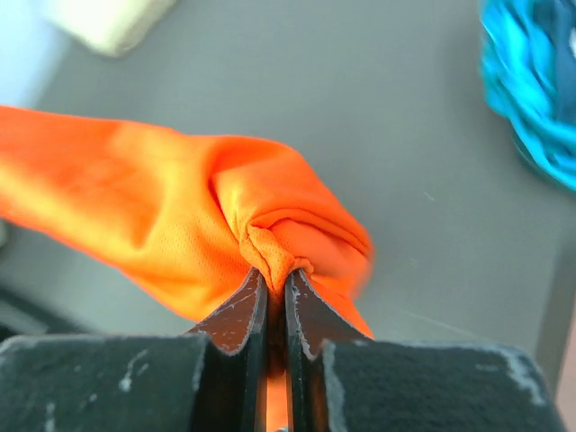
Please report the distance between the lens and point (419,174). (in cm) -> ~45.8 cm.
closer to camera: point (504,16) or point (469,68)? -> Point (504,16).
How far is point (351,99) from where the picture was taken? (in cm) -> ~51.3 cm.
